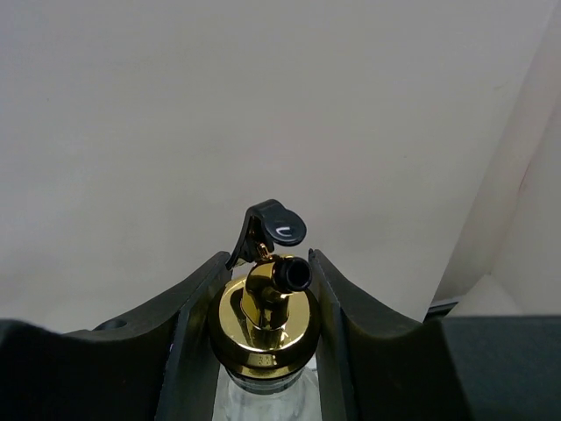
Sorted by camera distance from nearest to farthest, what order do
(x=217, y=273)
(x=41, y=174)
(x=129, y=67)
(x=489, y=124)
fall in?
(x=217, y=273), (x=129, y=67), (x=41, y=174), (x=489, y=124)

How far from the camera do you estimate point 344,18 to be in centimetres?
27.0

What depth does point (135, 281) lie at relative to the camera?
0.396m

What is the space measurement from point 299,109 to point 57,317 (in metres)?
0.368

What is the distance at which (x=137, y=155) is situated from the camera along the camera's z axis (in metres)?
0.303

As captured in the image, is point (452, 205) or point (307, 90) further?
point (452, 205)

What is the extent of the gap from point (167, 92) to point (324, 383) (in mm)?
255

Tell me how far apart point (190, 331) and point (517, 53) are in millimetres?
381

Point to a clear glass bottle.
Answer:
[263,316]

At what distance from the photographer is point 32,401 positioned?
0.118 feet

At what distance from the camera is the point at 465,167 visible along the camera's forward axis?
0.388 m

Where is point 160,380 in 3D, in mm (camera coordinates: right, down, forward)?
(-22, 30, 62)

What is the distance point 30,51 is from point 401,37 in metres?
0.283

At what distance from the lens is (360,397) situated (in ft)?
0.198

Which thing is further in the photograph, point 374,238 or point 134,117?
point 374,238

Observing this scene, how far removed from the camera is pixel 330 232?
0.412 m

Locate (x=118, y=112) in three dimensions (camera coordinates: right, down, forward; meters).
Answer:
(-0.132, -0.081, 0.278)

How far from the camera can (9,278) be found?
356 millimetres
